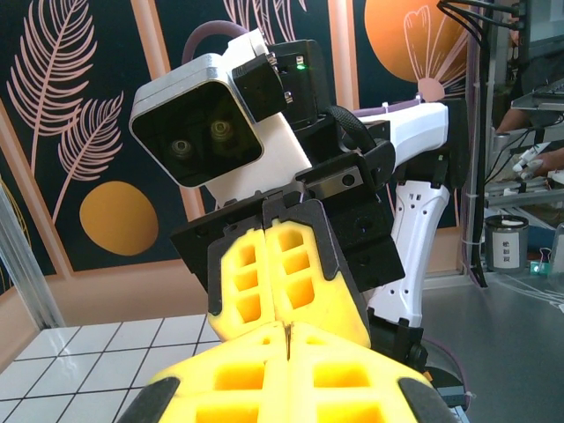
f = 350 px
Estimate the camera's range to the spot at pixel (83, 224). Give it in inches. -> 31.0 inches
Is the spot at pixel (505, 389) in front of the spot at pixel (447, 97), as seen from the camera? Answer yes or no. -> Yes
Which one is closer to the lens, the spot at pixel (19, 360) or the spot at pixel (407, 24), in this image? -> The spot at pixel (407, 24)
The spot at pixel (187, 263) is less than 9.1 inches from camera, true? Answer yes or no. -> Yes
